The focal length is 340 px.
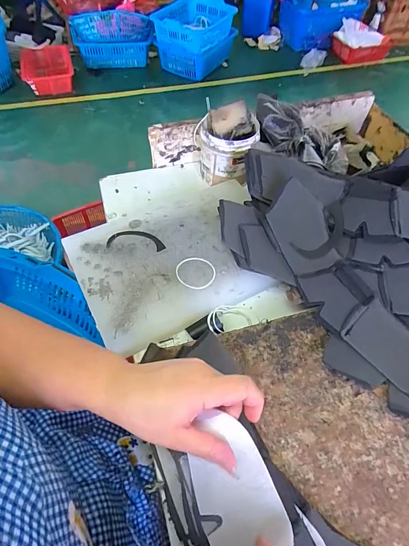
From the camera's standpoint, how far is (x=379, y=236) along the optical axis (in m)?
0.44

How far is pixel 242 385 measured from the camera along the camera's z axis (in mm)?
268

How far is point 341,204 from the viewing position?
45.8 cm

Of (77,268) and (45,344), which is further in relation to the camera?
(77,268)

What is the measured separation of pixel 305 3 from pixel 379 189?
7.995 feet

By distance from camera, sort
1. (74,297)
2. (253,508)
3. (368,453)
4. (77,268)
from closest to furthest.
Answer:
(253,508) → (368,453) → (77,268) → (74,297)

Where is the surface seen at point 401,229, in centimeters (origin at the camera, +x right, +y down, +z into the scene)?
(25.0, -5.6, 43.9)

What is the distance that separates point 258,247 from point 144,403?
0.26 metres

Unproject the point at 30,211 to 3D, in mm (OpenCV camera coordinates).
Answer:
(-701, -248, 1344)

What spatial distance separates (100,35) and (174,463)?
2.38 metres

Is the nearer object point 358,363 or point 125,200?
point 358,363

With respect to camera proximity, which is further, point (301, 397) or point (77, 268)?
point (77, 268)

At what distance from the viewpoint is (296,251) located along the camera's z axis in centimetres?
45.2

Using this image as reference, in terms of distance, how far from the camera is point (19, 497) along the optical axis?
19.4 cm

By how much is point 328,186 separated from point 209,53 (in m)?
2.10

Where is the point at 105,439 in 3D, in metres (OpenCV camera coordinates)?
(-0.120, 0.201, 0.406)

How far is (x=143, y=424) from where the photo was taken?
0.26 m

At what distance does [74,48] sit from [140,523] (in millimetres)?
2722

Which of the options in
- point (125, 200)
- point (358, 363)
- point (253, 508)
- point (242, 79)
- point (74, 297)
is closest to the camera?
point (253, 508)

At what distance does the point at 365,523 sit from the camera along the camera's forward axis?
1.021ft

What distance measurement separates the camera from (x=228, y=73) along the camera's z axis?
2297 mm

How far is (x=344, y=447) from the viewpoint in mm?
347

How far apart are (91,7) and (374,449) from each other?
2.40 metres
